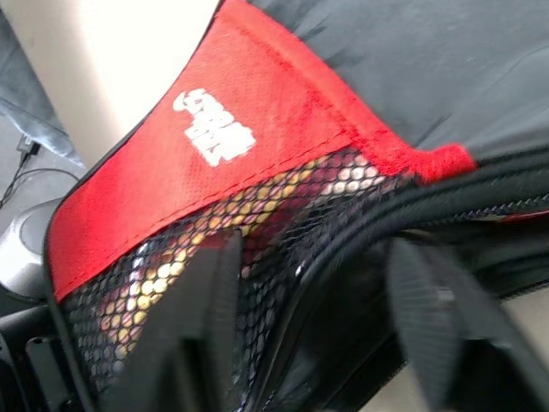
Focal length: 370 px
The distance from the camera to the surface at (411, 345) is 72 millimetres.
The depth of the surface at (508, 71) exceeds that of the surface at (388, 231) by 23 millimetres.
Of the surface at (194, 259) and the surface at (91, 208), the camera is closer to the surface at (194, 259).
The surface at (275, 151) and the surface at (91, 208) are 77 millimetres apart.
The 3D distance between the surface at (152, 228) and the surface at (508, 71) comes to 114 millimetres.
